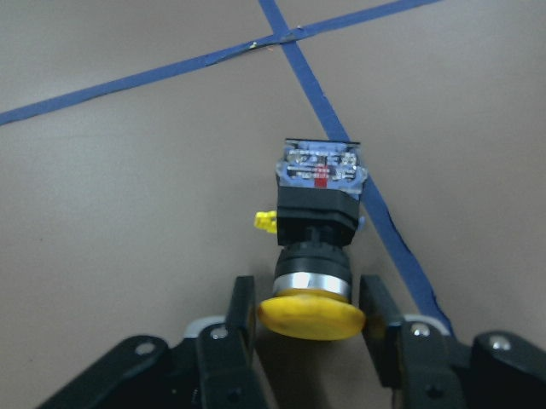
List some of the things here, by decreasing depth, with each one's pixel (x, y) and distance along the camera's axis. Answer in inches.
blue tape: [283, 35], 9.4 in
blue tape: [418, 285], 6.6 in

